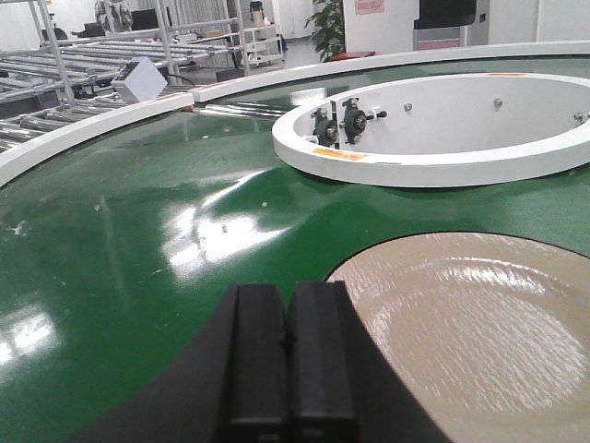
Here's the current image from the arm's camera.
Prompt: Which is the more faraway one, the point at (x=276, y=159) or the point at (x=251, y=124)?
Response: point at (x=251, y=124)

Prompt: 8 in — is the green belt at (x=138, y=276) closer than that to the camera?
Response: No.

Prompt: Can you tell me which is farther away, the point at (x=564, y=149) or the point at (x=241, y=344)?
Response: point at (x=564, y=149)

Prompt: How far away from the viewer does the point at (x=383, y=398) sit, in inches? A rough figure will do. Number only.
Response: 3

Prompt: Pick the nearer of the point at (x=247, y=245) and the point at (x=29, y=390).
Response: point at (x=29, y=390)

